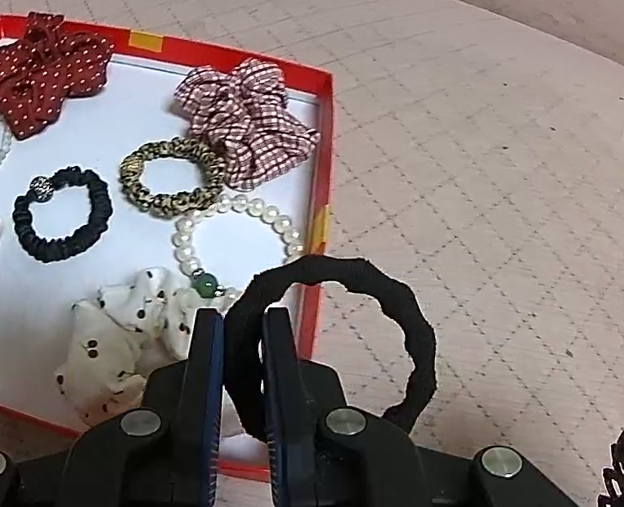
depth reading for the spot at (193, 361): 9.7 cm.
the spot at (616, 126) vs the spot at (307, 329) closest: The spot at (307, 329).
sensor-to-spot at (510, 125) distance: 39.4 cm.
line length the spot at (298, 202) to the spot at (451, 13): 35.9 cm.
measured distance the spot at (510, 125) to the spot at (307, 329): 27.5 cm.
